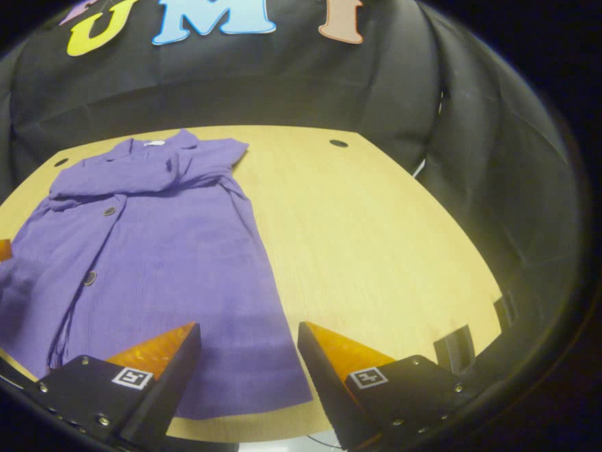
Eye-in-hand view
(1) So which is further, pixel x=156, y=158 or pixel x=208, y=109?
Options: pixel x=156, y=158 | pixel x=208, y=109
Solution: pixel x=208, y=109
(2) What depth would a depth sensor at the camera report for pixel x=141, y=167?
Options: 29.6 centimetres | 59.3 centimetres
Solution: 29.6 centimetres
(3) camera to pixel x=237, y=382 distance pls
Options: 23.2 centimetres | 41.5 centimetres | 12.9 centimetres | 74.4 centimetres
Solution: 12.9 centimetres
